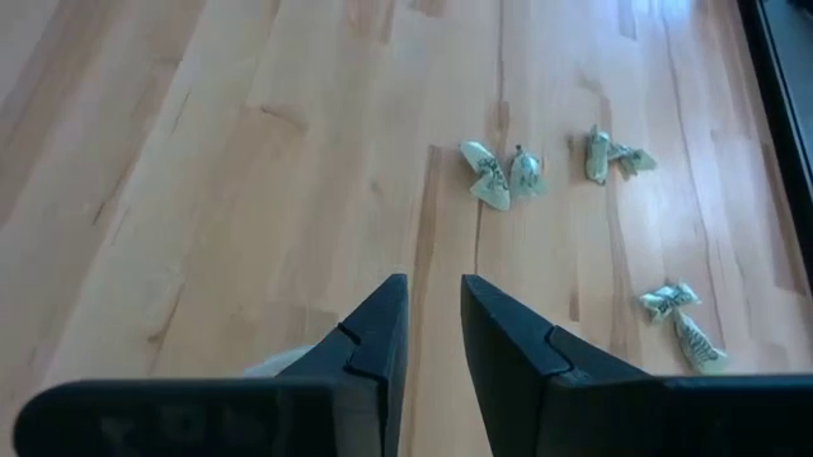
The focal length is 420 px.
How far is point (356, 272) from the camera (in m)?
0.260
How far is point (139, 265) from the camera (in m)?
0.222
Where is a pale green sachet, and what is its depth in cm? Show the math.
Position in the image: (489, 189)
Endpoints: (477, 142), (494, 207)
Size in the image = √((494 − 477)² + (207 − 142)²) = 67 px
Actual size ≈ 5.0 cm
Distance = focal length × actual size ÷ size in the image = 420 × 5.0 ÷ 67 = 31.3 cm
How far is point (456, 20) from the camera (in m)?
0.364
